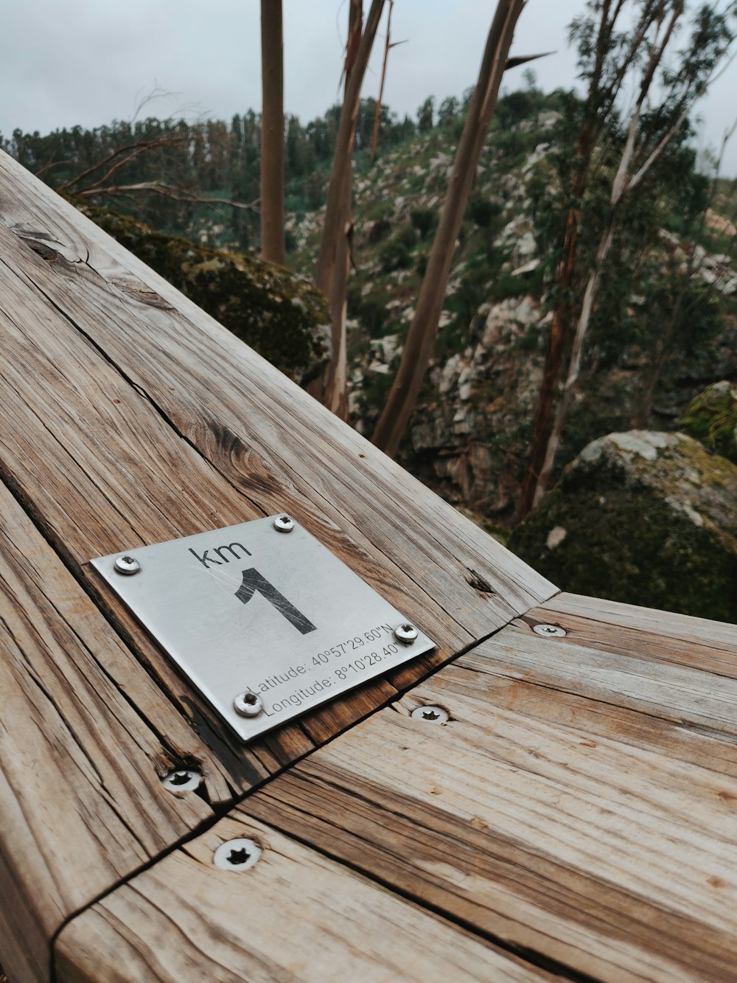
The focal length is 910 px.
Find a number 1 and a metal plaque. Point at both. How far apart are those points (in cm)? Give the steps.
Number 1: pixel (273, 598), depth ≈ 33.1 cm
Metal plaque: pixel (262, 619), depth ≈ 32.3 cm
Gap across the image ≈ 0.7 cm
Depth gap = 33.1 - 32.3 = 0.8 cm
Total distance = √(gap across the image² + depth gap²) = √(0.7² + 0.8²) = 1.1 cm
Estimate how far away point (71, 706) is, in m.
0.28
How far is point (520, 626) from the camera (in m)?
0.35
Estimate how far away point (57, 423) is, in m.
0.36
